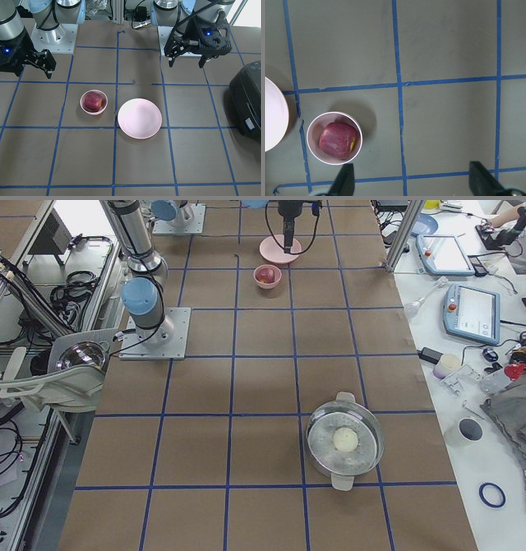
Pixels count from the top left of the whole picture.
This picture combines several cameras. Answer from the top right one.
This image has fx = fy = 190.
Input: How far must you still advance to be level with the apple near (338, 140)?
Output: 0.225 metres
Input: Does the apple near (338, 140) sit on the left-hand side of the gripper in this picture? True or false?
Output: true
